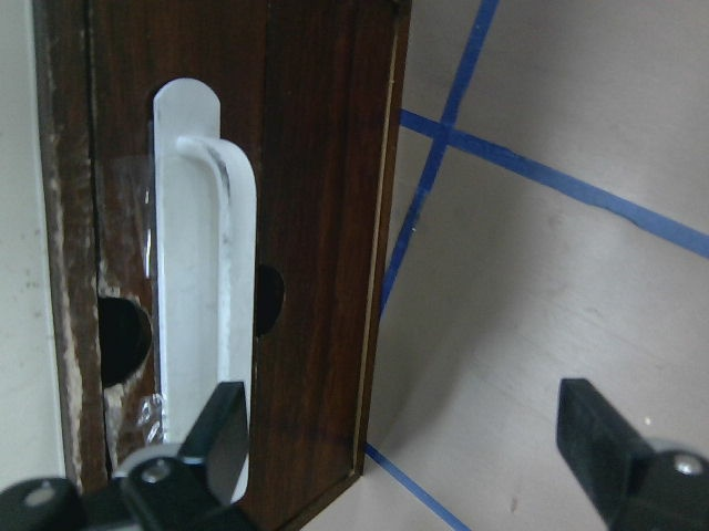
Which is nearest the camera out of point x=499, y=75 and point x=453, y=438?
Point x=499, y=75.
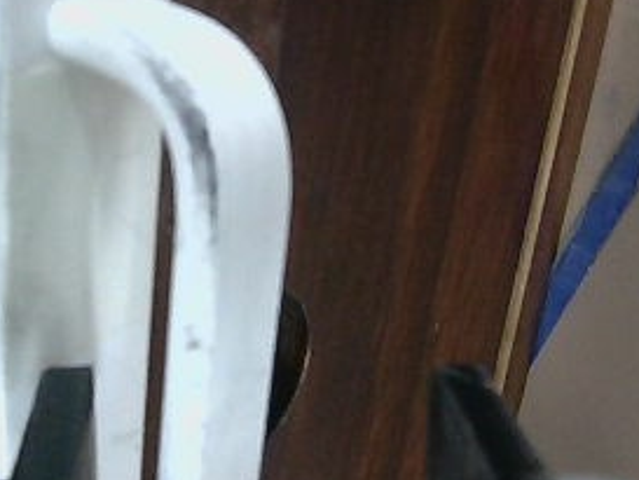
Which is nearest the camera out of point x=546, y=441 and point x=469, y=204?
Point x=469, y=204.
